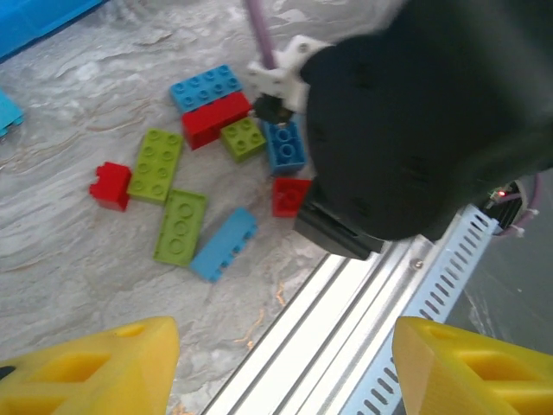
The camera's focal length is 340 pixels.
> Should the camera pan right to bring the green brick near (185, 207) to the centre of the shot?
no
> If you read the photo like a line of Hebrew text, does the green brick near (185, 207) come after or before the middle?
after
